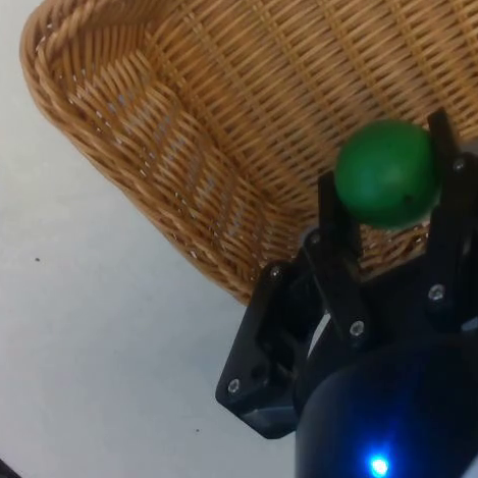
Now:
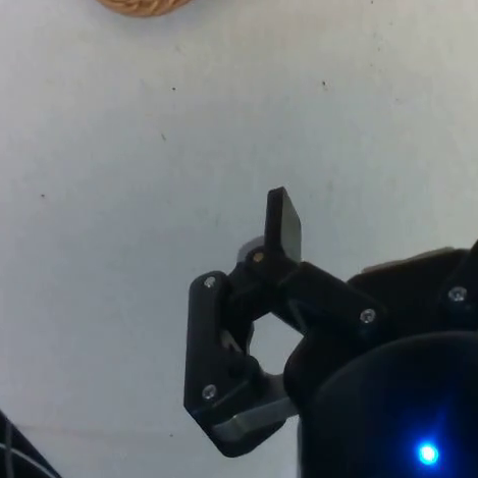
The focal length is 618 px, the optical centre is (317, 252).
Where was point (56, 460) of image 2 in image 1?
out of view
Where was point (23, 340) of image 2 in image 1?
out of view
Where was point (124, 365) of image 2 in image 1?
out of view
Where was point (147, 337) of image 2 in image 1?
out of view
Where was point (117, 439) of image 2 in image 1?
out of view
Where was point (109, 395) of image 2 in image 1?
out of view
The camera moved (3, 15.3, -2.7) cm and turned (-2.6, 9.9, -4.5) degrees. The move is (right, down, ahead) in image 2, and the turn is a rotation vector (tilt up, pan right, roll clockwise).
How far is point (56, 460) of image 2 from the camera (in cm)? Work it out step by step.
Same point in image 1: out of view, so can't triangulate
Depth: about 72.2 cm
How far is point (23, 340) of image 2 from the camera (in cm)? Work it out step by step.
Same point in image 1: out of view, so can't triangulate
Depth: about 59.9 cm
